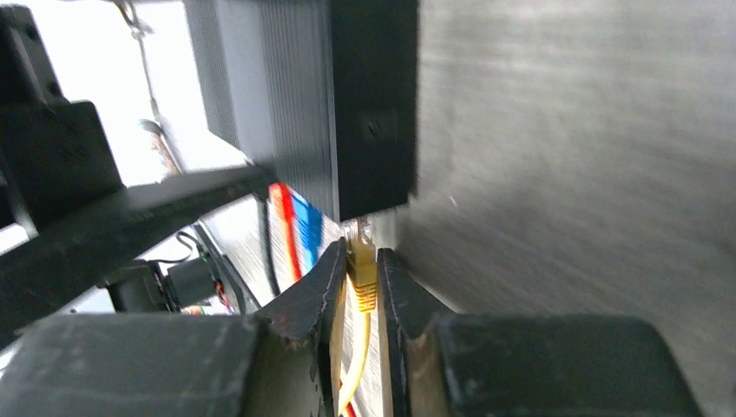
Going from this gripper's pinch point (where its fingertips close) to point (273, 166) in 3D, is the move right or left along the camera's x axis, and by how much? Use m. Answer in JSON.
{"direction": "left", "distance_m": 0.034}

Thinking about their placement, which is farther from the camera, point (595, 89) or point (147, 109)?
point (147, 109)

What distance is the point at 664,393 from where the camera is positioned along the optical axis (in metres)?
0.030

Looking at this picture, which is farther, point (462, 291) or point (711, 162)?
point (462, 291)

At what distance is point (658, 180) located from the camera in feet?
0.217

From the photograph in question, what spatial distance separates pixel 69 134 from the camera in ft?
0.472

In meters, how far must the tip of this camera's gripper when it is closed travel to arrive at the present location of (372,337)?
0.057

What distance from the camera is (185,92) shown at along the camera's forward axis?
375mm

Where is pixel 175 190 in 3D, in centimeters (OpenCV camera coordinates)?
(-7.5, -0.7, 14.3)

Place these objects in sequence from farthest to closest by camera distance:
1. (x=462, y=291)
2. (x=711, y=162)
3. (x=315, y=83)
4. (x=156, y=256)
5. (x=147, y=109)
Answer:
(x=147, y=109), (x=156, y=256), (x=462, y=291), (x=315, y=83), (x=711, y=162)

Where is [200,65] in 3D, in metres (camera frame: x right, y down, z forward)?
(-0.083, -0.071, 0.183)

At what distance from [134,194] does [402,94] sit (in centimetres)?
11.6

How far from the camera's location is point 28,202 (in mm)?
128

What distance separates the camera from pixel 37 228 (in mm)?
130

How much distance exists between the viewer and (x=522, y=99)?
0.270 ft

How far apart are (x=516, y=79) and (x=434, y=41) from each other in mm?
27

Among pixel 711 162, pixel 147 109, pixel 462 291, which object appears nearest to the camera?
pixel 711 162

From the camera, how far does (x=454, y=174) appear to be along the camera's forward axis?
10.7cm

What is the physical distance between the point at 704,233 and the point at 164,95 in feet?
1.832

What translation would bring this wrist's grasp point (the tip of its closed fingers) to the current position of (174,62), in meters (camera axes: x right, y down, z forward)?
(-0.195, -0.165, 0.226)

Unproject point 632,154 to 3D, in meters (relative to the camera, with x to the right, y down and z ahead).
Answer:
(0.048, -0.010, 0.068)

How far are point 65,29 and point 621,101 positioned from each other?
2.439 ft

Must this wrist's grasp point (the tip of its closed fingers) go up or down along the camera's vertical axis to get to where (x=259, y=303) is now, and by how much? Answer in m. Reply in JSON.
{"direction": "down", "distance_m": 0.085}

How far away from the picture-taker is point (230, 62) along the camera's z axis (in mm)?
149

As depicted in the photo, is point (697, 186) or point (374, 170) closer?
point (697, 186)

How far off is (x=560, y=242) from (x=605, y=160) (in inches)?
0.86
